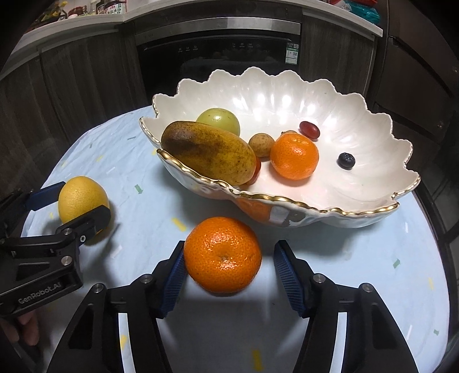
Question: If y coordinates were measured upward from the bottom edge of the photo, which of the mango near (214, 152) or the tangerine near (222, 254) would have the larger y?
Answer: the mango

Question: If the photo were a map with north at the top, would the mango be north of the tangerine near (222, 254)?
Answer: yes

